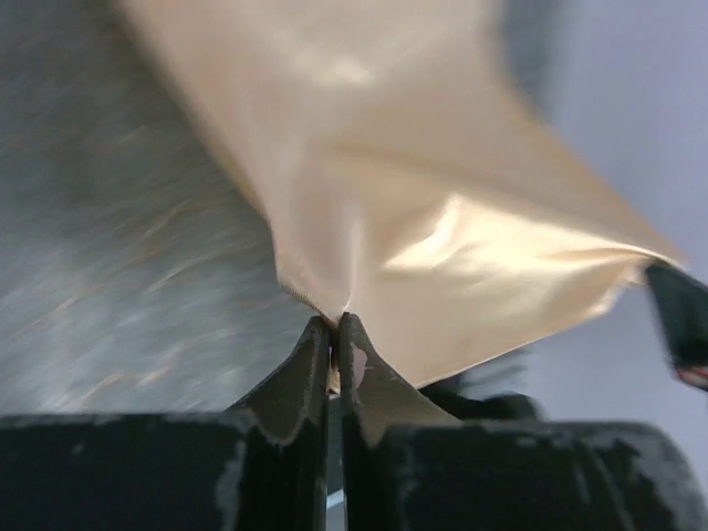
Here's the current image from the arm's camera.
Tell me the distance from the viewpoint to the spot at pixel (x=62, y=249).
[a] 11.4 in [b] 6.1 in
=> a
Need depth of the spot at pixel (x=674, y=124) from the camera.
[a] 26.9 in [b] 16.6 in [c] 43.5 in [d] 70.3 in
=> a
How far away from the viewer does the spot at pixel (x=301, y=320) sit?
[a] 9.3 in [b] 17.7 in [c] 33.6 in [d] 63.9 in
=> b
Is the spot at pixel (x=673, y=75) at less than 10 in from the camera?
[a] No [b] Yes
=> a
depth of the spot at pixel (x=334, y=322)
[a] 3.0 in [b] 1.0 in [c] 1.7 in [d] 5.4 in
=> d
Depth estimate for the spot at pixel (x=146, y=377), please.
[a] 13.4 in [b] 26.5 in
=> a
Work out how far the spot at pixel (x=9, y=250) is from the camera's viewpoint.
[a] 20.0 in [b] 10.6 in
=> b
